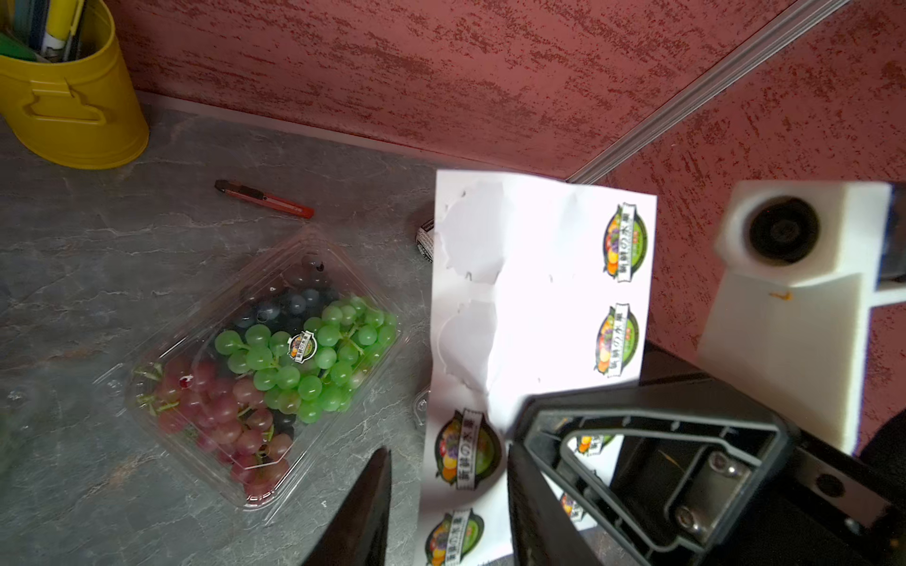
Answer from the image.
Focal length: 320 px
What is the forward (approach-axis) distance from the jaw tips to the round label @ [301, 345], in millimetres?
About 151mm along the axis.

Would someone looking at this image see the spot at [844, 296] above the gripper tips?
Yes.

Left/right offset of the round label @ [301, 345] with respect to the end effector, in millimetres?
Best guess: 123mm to the left.

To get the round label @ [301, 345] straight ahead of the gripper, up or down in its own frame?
Move the gripper down.

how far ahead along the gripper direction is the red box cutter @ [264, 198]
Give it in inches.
12.3in more.

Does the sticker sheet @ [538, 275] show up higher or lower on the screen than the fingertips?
The sticker sheet @ [538, 275] is higher in the photo.

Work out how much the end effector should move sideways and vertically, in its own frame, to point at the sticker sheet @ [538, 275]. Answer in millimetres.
It's 24mm to the right and 51mm up.

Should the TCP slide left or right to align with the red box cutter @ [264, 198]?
Left!

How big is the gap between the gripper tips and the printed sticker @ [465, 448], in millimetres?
8mm in a straight line.

